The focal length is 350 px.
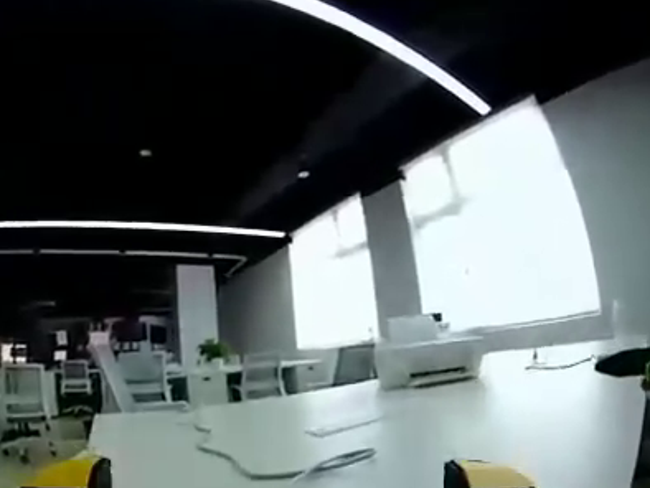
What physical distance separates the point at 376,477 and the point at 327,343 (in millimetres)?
4390

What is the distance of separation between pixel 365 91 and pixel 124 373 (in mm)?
3317

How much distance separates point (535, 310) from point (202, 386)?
3152 mm

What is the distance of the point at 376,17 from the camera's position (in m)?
2.062

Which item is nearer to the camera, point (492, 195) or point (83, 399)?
point (492, 195)

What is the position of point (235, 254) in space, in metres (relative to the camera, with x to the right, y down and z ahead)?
(-1.615, 0.177, 6.135)

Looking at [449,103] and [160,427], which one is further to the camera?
[449,103]

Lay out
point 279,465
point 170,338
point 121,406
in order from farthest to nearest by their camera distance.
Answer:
point 170,338 → point 121,406 → point 279,465

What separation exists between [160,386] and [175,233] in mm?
2974

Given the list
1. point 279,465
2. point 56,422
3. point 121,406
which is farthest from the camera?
point 56,422

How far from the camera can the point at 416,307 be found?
3.484 meters

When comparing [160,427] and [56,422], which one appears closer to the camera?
[160,427]

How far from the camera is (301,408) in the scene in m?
1.013

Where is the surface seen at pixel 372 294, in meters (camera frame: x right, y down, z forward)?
(0.573, 0.593, 4.147)

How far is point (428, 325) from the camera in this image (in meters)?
1.594

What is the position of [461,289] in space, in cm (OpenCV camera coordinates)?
(131.8, 38.7, 314.6)

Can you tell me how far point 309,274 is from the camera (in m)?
5.174

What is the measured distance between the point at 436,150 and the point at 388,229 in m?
1.064

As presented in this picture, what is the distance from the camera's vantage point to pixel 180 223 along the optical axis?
4.188 m

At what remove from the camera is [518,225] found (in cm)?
275.4

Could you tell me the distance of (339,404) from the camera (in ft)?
3.301

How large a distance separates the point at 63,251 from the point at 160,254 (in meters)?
1.710

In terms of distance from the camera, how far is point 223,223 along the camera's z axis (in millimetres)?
4934
